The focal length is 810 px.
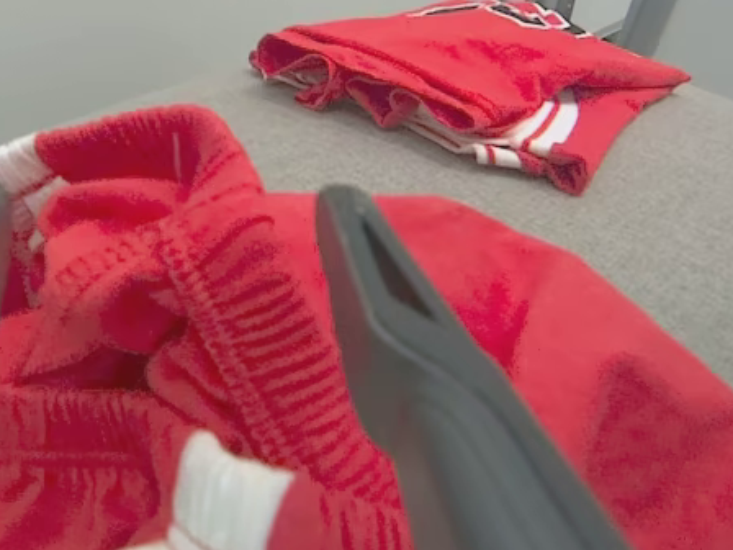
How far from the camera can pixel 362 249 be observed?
94mm

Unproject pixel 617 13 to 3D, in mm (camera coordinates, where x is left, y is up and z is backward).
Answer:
(-344, 362, -1160)

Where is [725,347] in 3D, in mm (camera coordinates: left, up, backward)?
(-122, -23, -315)

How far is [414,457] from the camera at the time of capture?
8.0cm

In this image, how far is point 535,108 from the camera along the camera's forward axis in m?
0.40

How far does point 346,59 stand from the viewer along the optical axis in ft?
1.29

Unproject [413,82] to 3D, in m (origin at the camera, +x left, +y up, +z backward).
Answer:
(-0.023, 0.091, -0.384)

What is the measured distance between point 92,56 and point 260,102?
1.127 feet

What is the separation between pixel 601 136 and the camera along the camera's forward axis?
40.0 cm

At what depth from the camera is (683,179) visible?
411mm

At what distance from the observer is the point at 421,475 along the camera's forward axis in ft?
0.26

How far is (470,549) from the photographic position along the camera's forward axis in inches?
2.76

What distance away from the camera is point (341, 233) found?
3.78 inches
